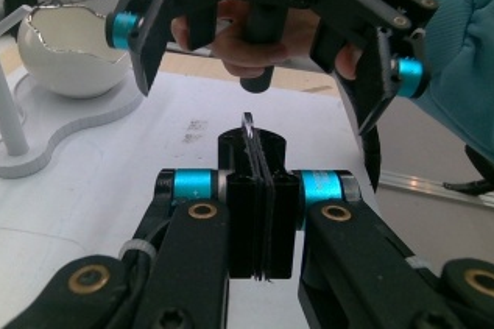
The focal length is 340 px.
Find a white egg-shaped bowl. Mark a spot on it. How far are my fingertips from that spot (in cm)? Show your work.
Where the fingertips would meet: at (245, 160), depth ≈ 11.2 cm
White egg-shaped bowl: at (74, 66), depth ≈ 38.0 cm
Forward = object depth - fingertip depth = 38.0 - 11.2 = 26.8 cm
Right of the fingertips ≈ -16.8 cm
Down from the fingertips ≈ -9.1 cm
Straight-line distance = √(forward² + right² + down²) = √(26.8² + (-16.8)² + (-9.1)²) = 32.9 cm
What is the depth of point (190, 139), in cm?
41.7
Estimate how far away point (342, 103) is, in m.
0.53
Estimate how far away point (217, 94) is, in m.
0.51
